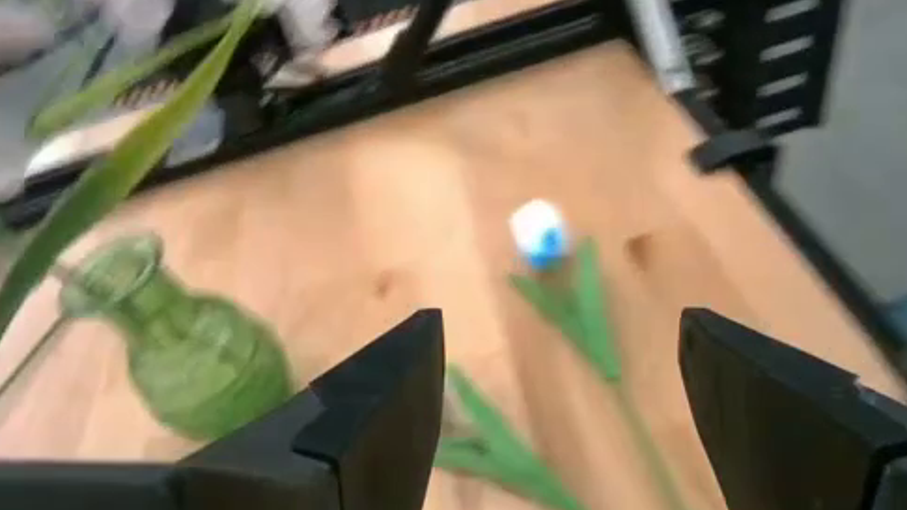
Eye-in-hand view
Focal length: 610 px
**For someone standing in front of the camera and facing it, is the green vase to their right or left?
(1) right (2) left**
(1)

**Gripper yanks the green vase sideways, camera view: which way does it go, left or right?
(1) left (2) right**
(2)

